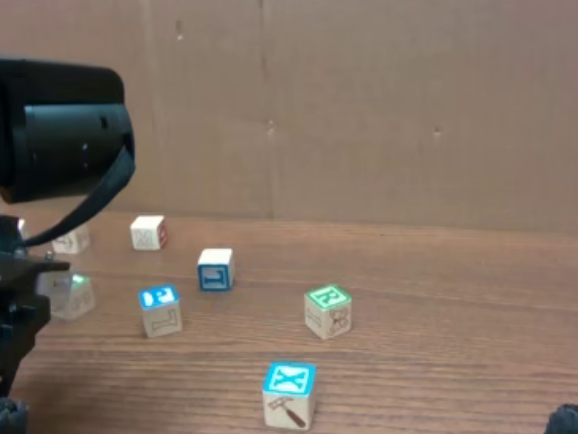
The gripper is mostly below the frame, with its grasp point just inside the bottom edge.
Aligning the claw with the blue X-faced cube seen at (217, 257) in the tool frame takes 8.1 centimetres to the left and 14.8 centimetres down.
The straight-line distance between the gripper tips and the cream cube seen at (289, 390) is 23.7 centimetres.
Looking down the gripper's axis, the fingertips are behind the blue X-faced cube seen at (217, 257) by 36.9 centimetres.
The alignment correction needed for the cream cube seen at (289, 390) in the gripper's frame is 0.8 centimetres to the left and 14.9 centimetres down.
